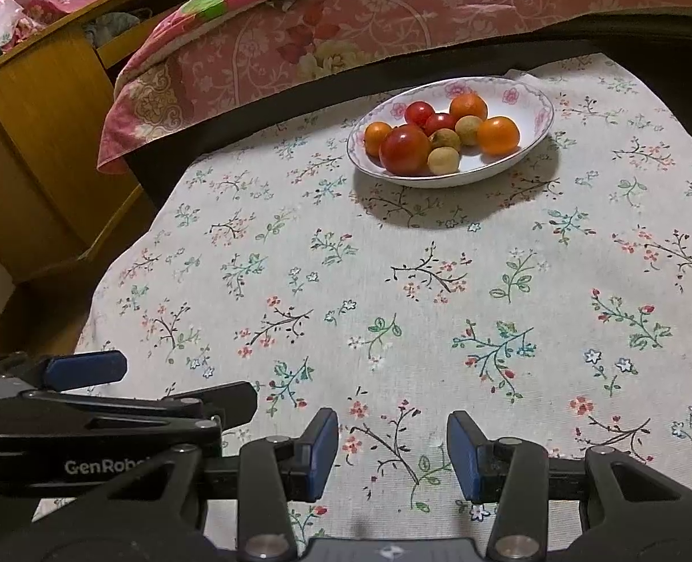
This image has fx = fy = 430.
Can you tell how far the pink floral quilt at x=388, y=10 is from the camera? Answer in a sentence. The pink floral quilt at x=388, y=10 is at a depth of 41.8 centimetres.
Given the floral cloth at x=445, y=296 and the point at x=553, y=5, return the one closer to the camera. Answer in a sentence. Between the floral cloth at x=445, y=296 and the point at x=553, y=5, the lens is nearest to the floral cloth at x=445, y=296.
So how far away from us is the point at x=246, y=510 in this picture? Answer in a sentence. Looking through the camera, the point at x=246, y=510 is about 6.4 centimetres away.
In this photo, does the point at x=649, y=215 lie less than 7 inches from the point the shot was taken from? No
